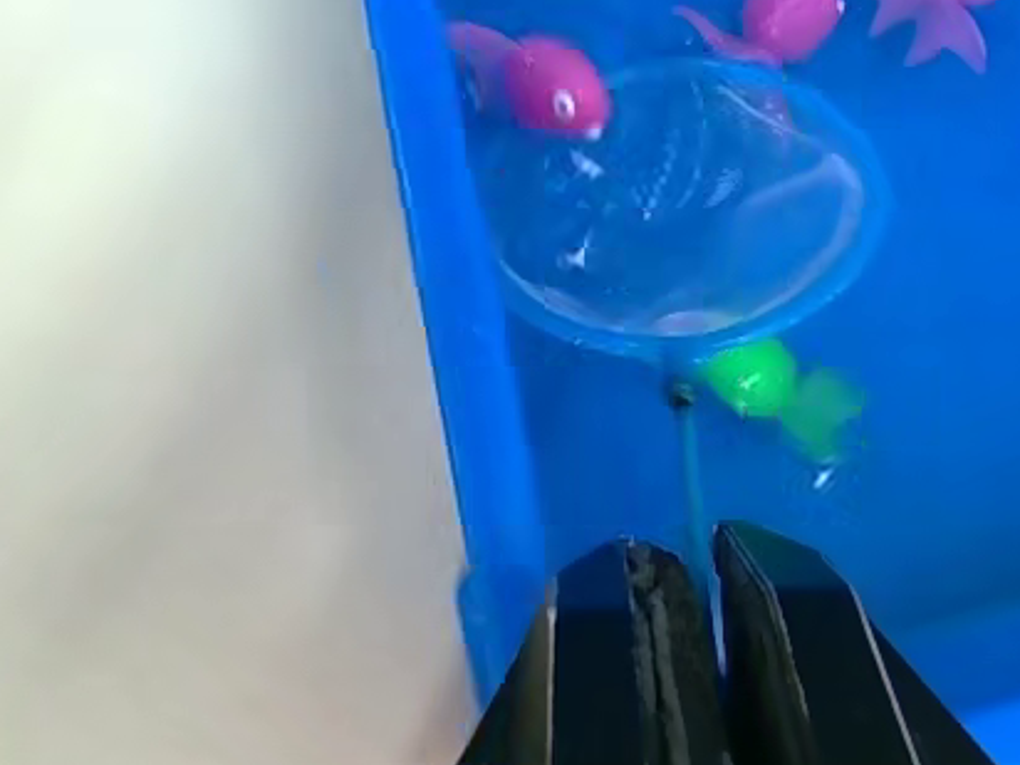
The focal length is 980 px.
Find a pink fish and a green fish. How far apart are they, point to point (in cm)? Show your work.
Pink fish: pixel (553, 82), depth ~ 18.2 cm
Green fish: pixel (778, 387), depth ~ 18.1 cm
Difference in the image plane ~ 7.1 cm
Depth difference = 18.2 - 18.1 = 0.1 cm
Straight-line distance = sqrt(difference in the image plane**2 + depth difference**2) = sqrt(7.1**2 + 0.1**2) = 7.1 cm
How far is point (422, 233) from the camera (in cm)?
12.4
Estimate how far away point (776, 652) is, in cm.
6.9
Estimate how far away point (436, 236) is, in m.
0.124
